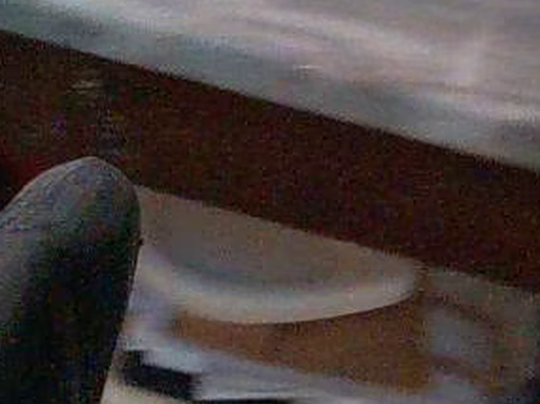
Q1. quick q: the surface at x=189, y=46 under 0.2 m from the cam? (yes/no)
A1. No.

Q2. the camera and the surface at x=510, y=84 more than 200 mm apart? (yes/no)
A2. Yes.

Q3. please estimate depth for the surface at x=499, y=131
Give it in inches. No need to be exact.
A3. About 10 in from the camera.

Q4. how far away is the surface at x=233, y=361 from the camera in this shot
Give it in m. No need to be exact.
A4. Roughly 0.73 m.

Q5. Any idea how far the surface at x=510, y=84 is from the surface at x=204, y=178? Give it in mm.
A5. About 122 mm apart.

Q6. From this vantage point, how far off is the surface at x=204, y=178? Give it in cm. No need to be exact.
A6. About 29 cm.

